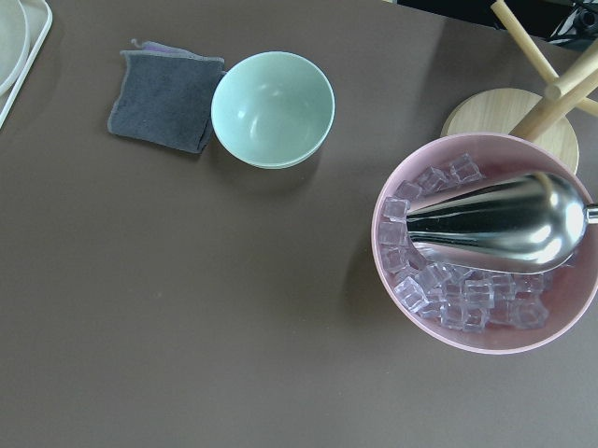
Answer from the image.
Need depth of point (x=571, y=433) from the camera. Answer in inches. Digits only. 16.8
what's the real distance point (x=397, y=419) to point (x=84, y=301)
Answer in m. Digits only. 0.368
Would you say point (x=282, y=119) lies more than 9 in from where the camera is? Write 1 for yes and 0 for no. 1
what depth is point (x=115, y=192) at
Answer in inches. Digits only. 20.4
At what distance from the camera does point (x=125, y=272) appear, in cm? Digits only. 49.7
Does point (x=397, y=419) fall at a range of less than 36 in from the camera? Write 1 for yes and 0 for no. 1
